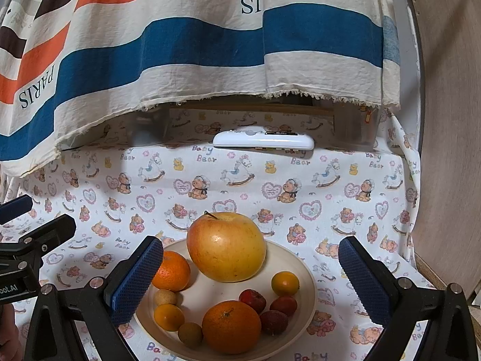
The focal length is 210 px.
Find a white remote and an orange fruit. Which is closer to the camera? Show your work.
White remote: at (229, 138), depth: about 28.8 cm
Orange fruit: at (231, 326), depth: about 13.3 cm
Compare the depths: 13.3 < 28.8
Closer: orange fruit
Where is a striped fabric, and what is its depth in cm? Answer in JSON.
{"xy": [103, 32], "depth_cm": 19.0}
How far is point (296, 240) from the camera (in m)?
0.317
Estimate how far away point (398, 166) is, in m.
0.296
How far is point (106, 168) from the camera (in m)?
0.299
